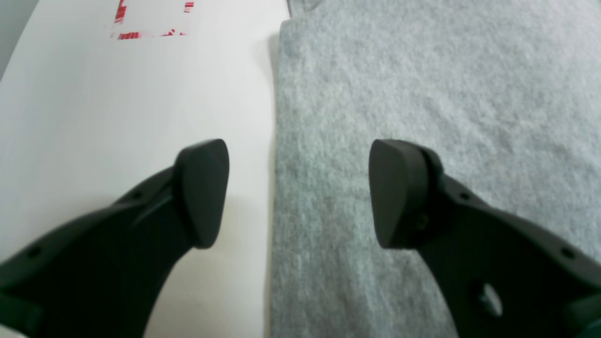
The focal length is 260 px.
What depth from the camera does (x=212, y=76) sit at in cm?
20.9

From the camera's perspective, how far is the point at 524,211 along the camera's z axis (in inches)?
5.82

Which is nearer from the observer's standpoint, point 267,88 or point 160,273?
point 160,273

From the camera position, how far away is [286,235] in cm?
15.7

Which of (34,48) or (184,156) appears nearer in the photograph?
(184,156)

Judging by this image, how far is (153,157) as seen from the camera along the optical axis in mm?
189

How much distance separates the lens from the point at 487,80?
0.583 ft

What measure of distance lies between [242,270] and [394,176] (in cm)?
11.4

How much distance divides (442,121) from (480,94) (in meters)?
0.035

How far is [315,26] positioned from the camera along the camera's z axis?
209 millimetres

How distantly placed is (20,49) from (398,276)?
0.400 meters

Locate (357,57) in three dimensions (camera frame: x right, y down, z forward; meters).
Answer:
(0.040, -0.089, 0.197)

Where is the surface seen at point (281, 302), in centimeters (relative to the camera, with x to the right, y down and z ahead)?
(-1.4, 7.4, 14.4)

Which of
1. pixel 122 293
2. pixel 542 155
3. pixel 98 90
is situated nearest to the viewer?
pixel 122 293

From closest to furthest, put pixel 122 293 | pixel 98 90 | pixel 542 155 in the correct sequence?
pixel 122 293
pixel 542 155
pixel 98 90

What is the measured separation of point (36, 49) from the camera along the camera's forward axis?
24.7 cm

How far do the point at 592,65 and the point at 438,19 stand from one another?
11.0 centimetres

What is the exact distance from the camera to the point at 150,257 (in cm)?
6.9

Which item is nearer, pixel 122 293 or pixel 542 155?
pixel 122 293

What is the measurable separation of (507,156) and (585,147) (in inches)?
1.88

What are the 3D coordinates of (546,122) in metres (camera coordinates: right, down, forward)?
(0.157, -0.032, 0.164)

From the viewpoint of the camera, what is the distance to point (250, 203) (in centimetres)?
16.8

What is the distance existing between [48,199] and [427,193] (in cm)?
25.4
